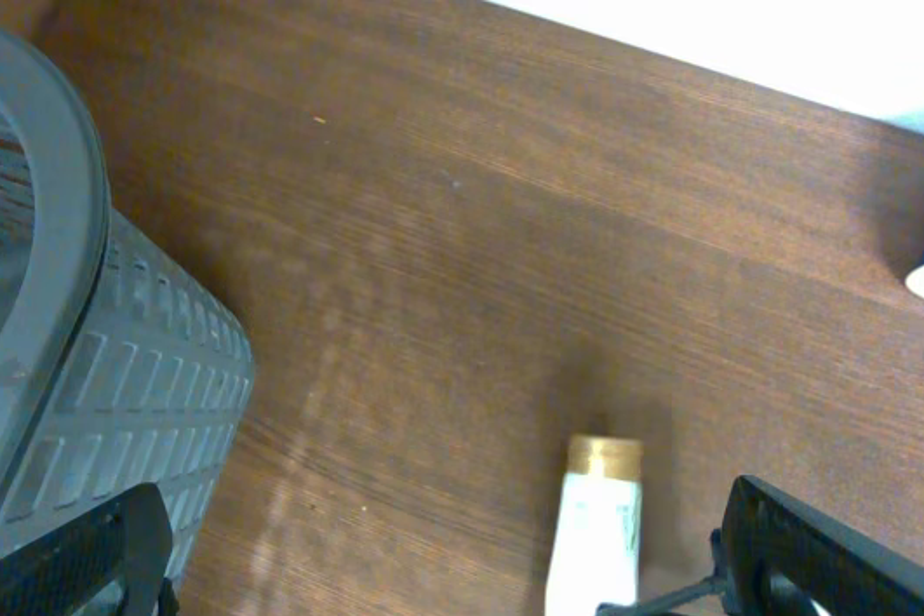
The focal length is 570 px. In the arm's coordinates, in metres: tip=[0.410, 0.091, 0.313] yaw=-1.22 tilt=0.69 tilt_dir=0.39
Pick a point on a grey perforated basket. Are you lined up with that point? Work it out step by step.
Grey perforated basket: at (84, 432)
Spot straight below the gripper: (460, 463)
Gap right in the image ≈ -0.134 m
Gap up in the image ≈ 0.015 m
Image right, in the arm's axes = (cos(yaw), sin(yaw)) = (cos(-1.22), sin(-1.22)) = (0.344, -0.939)
Image up, in the arm's axes = (-sin(yaw), cos(yaw)) = (0.939, 0.344)
Move = gap right × image right + gap up × image up = -0.134 × (0.344, -0.939) + 0.015 × (0.939, 0.344) = (-0.032, 0.131) m
New position = tip + move = (0.410, 0.091) + (-0.032, 0.131) = (0.378, 0.222) m
Distance to move = √((-0.032)² + 0.131²) = 0.135 m
Lined up (within 0.02 m)? 0.135 ≥ 0.02, so no
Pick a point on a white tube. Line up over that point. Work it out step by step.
White tube: at (594, 564)
Spot straight below the gripper: (460, 463)
Gap right in the image ≈ 0.085 m
Gap up in the image ≈ -0.061 m
Image right, in the arm's axes = (cos(yaw), sin(yaw)) = (cos(-1.22), sin(-1.22)) = (0.344, -0.939)
Image up, in the arm's axes = (-sin(yaw), cos(yaw)) = (0.939, 0.344)
Move = gap right × image right + gap up × image up = 0.085 × (0.344, -0.939) + (-0.061) × (0.939, 0.344) = (-0.028, -0.101) m
New position = tip + move = (0.410, 0.091) + (-0.028, -0.101) = (0.382, -0.010) m
Distance to move = √((-0.028)² + (-0.101)²) = 0.105 m
Lined up to begin with (within 0.02 m)? 0.105 ≥ 0.02, so no
